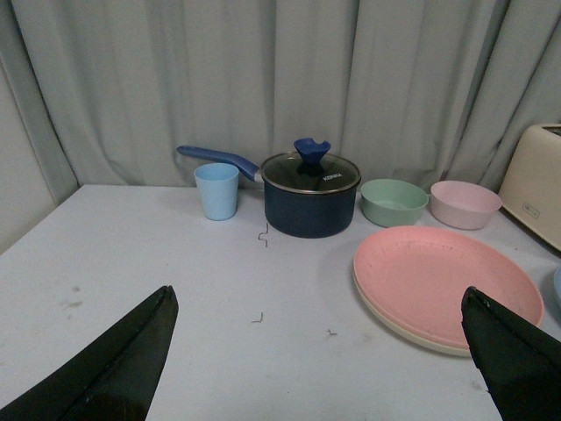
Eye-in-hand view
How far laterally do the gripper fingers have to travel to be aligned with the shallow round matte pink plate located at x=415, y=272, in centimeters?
18.5 cm right

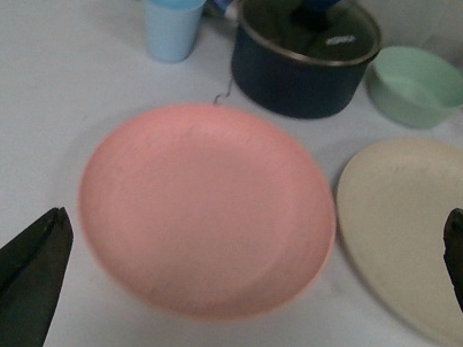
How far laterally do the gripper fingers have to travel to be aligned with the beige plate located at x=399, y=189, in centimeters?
19.0 cm right

